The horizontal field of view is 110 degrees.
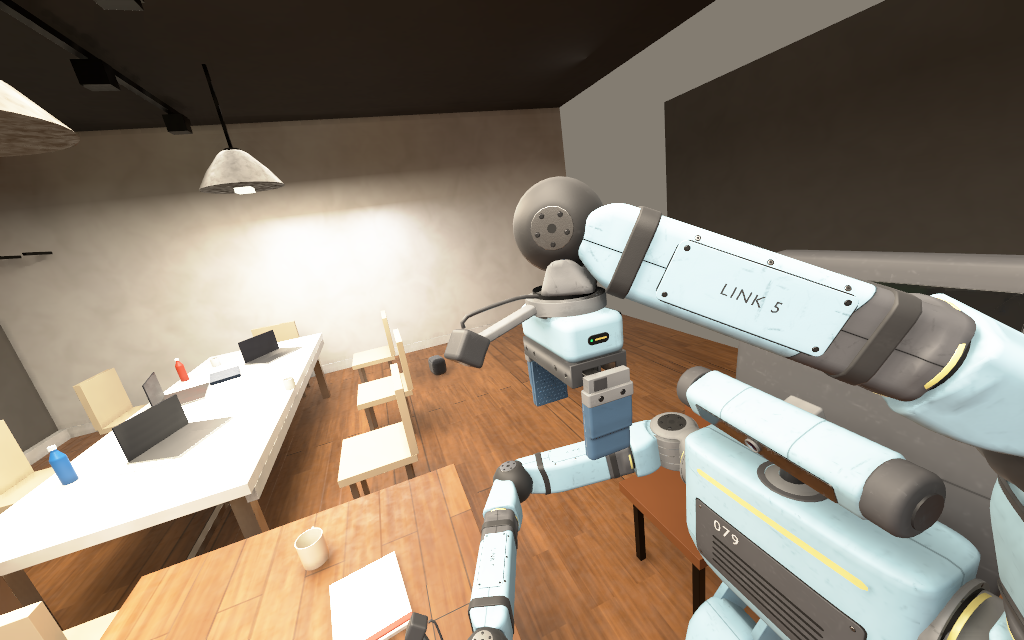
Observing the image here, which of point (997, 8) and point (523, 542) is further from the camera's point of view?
point (997, 8)

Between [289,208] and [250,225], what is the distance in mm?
504

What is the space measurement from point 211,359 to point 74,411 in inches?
93.95

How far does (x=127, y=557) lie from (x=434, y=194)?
4.685m

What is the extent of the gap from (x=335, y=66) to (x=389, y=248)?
2.318m

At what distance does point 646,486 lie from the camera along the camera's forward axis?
1.735 meters

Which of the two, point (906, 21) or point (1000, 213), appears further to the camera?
point (906, 21)

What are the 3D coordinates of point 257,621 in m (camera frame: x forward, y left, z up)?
(1.050, 0.735, -0.871)

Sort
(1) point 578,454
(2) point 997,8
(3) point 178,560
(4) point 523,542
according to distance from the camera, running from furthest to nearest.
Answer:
1. (2) point 997,8
2. (3) point 178,560
3. (4) point 523,542
4. (1) point 578,454

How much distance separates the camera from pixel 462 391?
13.252 feet

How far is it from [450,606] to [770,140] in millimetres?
6461

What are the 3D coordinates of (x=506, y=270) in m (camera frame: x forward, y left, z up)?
(5.943, 0.090, 0.810)

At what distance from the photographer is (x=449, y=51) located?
10.962 ft

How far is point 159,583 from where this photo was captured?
122.7cm

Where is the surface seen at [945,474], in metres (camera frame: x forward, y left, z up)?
(0.528, -0.630, -0.225)

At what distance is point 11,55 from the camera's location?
8.095ft

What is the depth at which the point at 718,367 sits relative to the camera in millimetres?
3715

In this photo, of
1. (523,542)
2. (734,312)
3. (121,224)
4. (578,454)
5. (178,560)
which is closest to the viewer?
(734,312)

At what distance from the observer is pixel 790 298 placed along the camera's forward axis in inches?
9.56

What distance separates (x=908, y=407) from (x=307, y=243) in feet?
18.367

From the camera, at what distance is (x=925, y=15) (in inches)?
139.19

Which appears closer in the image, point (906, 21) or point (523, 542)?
point (523, 542)

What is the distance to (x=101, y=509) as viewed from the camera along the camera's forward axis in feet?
5.469
